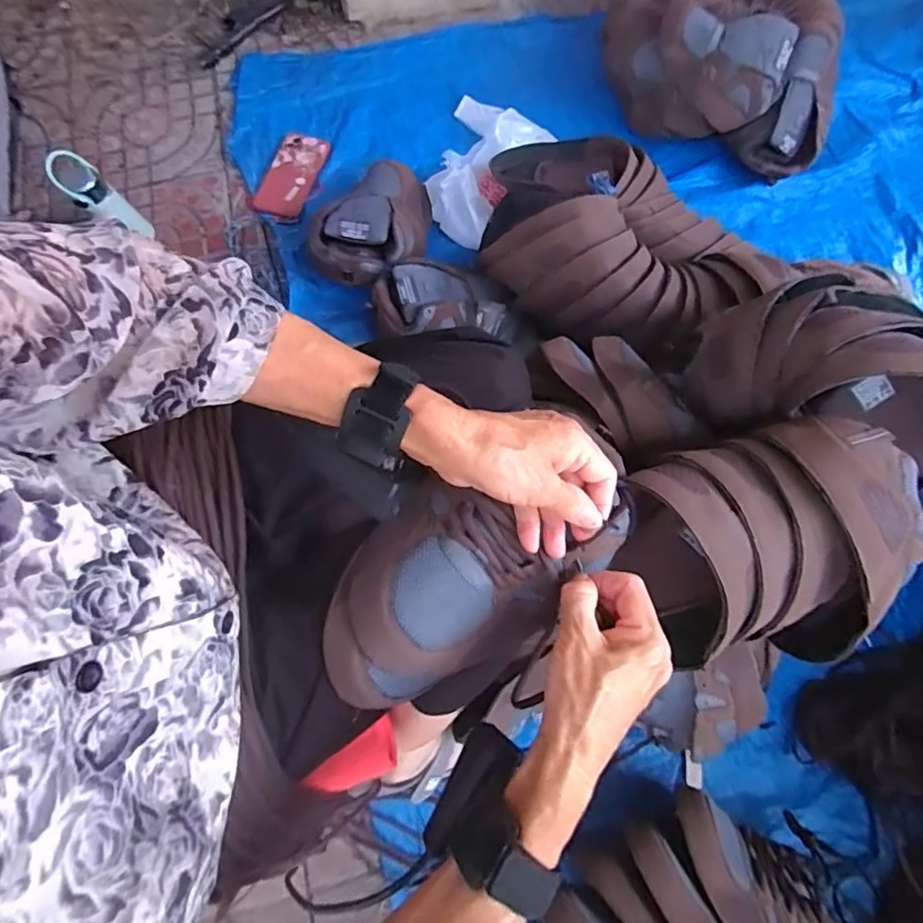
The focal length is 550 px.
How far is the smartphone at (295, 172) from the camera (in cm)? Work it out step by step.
Edge pixels: (312, 137), (270, 217)
Actual span across the view ≈ 15.1 cm
Span in pixels = √((312 - 270)² + (217 - 137)²) = 90 px
Distance from the camera = focal length · actual span / span in pixels = 550 · 15.1 / 90 = 92.3 cm
